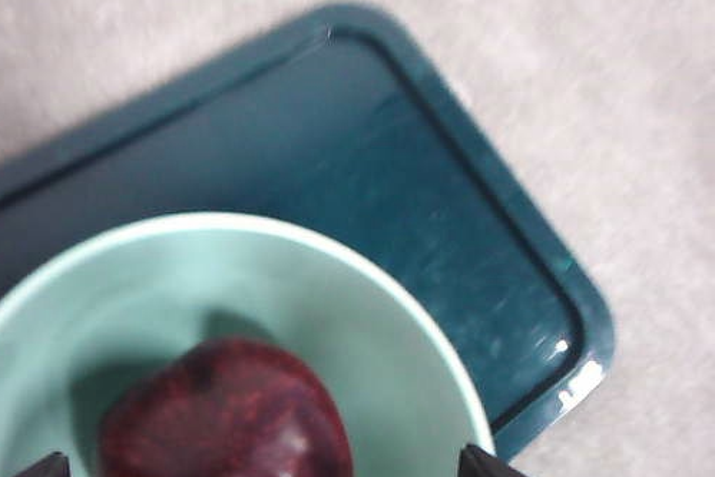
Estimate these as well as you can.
> Nudging the plum so it sits further from the image's vertical centre line means moving it which way, right or left?
(1) right (2) left
2
> Pushing it away from the image centre, which direction does the plum go: left or right?
(1) left (2) right
1
